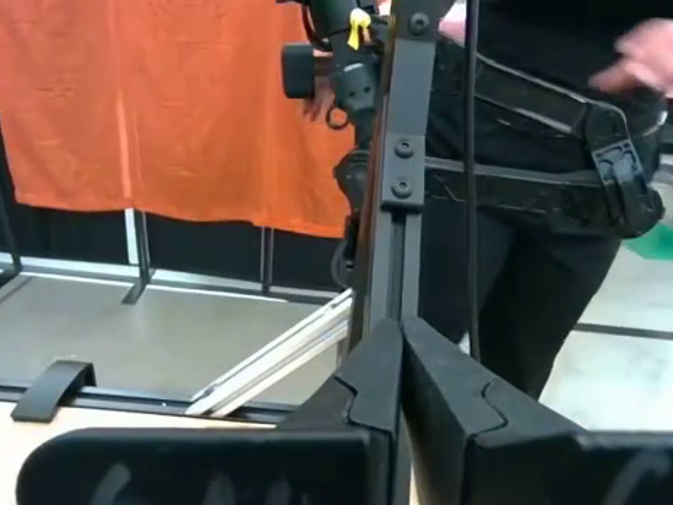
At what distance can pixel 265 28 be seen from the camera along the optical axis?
154.9 centimetres

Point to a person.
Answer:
[573, 211]

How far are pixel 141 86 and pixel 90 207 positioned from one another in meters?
0.56

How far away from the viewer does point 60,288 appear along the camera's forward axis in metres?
2.09

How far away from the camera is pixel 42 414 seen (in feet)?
1.12

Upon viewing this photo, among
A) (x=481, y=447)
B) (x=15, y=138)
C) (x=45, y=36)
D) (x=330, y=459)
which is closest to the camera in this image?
(x=330, y=459)

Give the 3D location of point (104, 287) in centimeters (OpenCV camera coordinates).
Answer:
(-103.2, 15.6, 213.6)

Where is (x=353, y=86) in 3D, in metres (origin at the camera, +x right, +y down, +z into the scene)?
(0.017, -0.154, 0.435)

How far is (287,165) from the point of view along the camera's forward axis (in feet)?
5.74

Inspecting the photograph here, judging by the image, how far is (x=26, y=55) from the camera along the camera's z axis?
5.477ft

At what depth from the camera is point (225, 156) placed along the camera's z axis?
5.813 feet

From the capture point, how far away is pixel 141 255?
6.737 feet

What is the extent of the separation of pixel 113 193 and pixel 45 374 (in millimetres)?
1658

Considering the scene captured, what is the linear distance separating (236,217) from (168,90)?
1.691 ft

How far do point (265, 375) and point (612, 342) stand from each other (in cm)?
228.7

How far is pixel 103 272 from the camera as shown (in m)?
2.10

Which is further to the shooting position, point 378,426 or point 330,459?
point 378,426

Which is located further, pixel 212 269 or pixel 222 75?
pixel 212 269
